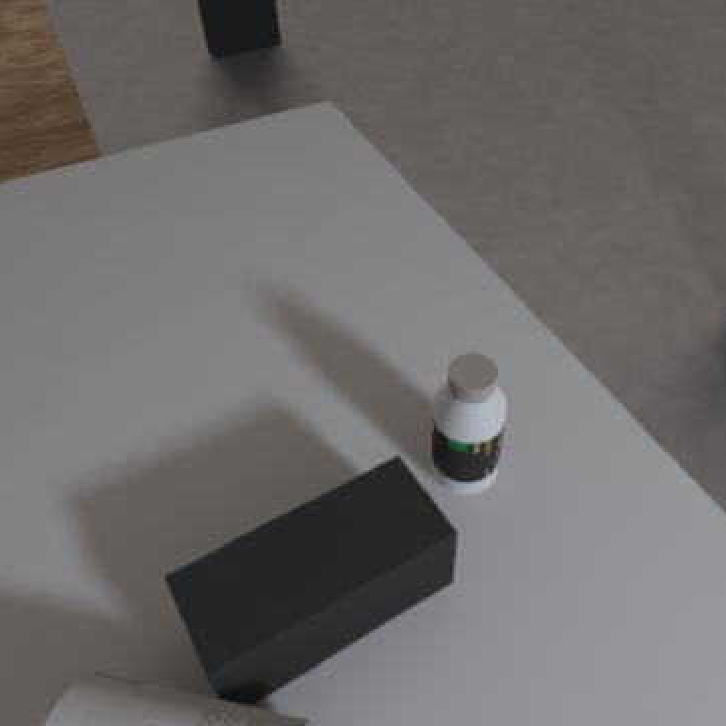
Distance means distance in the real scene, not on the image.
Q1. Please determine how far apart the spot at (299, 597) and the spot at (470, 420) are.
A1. 14.2cm

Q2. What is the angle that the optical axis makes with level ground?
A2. 47 deg

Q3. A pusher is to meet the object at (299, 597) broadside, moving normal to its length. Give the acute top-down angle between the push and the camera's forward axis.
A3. 29 deg

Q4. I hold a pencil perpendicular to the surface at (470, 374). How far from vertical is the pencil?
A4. 0 deg

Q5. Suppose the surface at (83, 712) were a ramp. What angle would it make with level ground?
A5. 14 deg

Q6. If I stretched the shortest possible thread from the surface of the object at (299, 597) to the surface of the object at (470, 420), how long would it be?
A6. 3.3cm

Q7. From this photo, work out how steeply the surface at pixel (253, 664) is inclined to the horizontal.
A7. 89 deg

